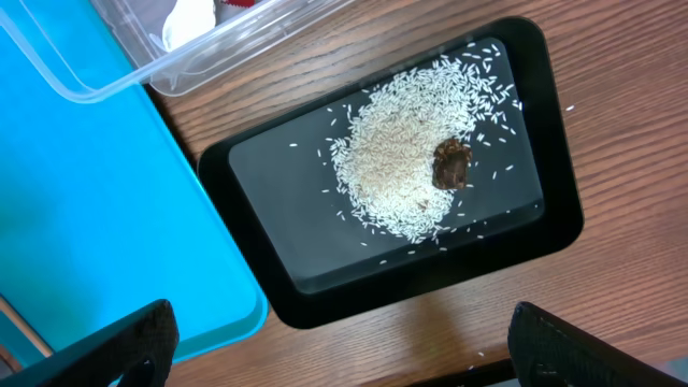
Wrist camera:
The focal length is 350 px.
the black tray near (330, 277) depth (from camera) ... 13.8 inches
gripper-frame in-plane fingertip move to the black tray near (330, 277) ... left 0.5 inches / down 6.0 inches
